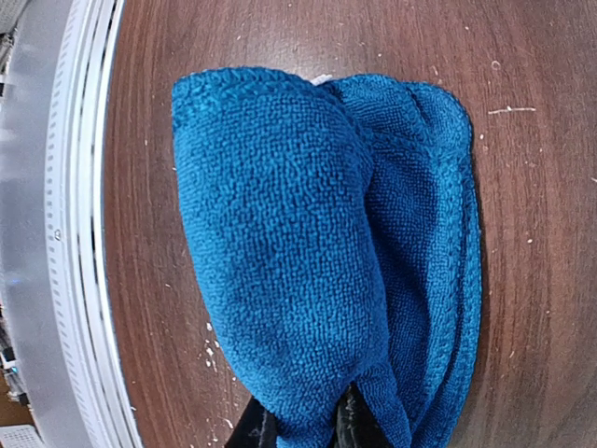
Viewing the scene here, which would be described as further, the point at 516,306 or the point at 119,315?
the point at 119,315

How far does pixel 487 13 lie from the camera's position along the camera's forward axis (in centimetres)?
8.8

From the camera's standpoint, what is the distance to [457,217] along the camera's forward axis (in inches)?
3.72

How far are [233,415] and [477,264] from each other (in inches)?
5.78

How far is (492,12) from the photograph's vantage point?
0.087m

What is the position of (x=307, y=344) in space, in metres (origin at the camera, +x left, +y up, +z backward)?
(-0.001, -0.028, -0.069)

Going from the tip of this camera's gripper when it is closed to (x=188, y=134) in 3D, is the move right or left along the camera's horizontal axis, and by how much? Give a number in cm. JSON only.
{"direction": "left", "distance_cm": 2.9}

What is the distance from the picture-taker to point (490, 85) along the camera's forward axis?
9.1cm

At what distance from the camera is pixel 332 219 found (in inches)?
2.75

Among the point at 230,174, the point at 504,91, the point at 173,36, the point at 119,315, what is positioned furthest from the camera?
the point at 119,315

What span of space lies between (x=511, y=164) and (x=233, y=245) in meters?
0.093

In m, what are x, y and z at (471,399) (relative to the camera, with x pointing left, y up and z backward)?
(-0.066, -0.070, -0.098)

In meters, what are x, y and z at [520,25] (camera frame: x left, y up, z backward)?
(-0.081, 0.073, -0.083)

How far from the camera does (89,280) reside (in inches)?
8.28

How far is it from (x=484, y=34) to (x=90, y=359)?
35.6 cm

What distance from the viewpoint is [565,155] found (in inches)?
3.19

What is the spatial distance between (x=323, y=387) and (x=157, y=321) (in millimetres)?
142

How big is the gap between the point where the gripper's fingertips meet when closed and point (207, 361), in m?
0.086

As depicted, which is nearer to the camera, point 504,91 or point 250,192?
point 250,192

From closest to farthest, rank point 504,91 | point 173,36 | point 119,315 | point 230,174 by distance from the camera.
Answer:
1. point 230,174
2. point 504,91
3. point 173,36
4. point 119,315

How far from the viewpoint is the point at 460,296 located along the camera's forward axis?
9.5cm

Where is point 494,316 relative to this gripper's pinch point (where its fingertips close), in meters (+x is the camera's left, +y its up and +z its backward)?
(-0.067, 0.021, -0.003)

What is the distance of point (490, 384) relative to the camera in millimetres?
95

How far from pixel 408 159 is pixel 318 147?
4.3 centimetres

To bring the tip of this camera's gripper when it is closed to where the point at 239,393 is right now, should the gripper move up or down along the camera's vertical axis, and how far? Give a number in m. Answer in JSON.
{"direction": "down", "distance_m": 0.036}

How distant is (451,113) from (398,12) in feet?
0.159

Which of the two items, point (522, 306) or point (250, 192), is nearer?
point (250, 192)
